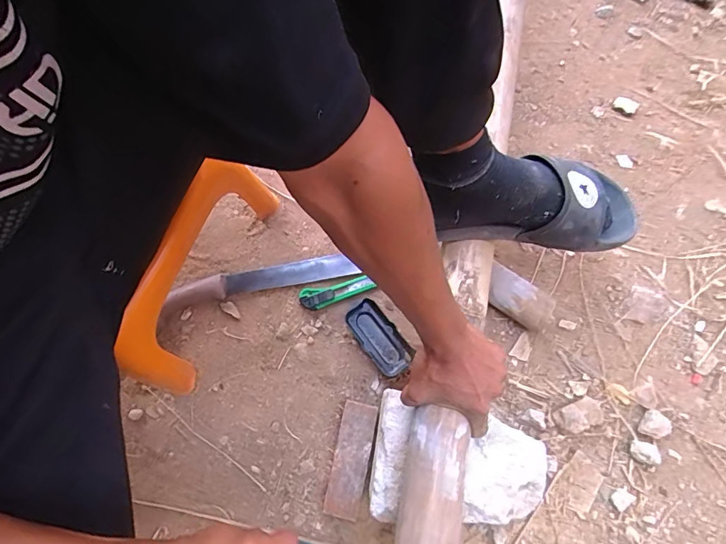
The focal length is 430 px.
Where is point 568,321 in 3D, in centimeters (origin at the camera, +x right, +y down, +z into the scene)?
(28.7, 7.0, 62.6)

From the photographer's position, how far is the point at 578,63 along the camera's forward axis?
0.76 metres

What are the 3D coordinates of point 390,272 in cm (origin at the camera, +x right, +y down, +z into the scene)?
(2.0, 0.0, 32.1)

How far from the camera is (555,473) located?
56.7cm

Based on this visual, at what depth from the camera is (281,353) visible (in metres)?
0.61

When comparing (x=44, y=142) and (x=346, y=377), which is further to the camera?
(x=346, y=377)

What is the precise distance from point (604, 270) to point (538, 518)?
35.0 centimetres

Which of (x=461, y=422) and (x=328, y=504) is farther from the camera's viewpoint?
(x=328, y=504)

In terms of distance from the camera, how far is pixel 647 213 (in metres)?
0.68

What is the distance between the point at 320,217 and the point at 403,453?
0.32m

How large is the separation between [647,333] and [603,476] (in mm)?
202

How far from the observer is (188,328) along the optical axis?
24.21 inches

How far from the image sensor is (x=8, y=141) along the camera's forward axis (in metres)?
0.19

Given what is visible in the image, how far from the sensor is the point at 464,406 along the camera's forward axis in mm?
433

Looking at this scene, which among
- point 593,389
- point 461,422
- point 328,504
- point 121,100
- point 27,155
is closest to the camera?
point 27,155

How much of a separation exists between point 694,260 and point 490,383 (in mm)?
431

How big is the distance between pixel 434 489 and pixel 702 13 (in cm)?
89.7

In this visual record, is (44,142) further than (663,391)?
No

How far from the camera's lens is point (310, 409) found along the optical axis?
0.59m

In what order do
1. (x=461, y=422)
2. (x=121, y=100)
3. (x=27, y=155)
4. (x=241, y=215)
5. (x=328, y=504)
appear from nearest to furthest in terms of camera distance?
1. (x=27, y=155)
2. (x=121, y=100)
3. (x=461, y=422)
4. (x=328, y=504)
5. (x=241, y=215)

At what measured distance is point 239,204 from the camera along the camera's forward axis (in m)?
0.67

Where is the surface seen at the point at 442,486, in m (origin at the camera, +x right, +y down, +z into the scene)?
(0.076, 0.207, 0.422)

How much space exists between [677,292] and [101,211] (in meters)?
0.72
